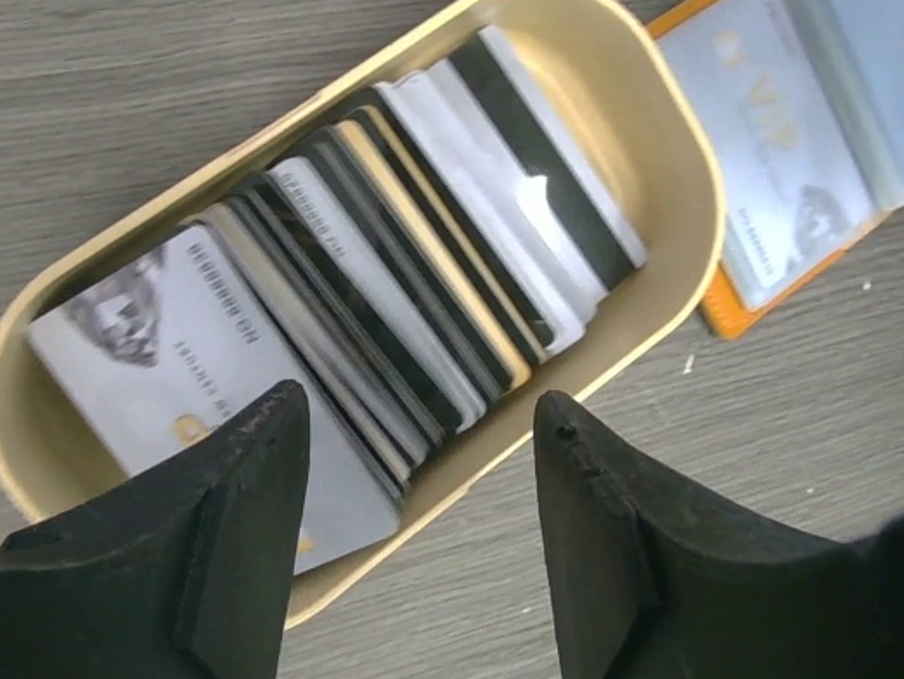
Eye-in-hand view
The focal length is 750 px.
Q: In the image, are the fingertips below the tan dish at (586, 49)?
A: Yes.
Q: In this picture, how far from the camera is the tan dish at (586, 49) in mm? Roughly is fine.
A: 210 millimeters from the camera.
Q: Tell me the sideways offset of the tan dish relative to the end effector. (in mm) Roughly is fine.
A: Looks like 46 millimeters to the right.
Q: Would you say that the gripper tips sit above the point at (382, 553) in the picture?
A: Yes.
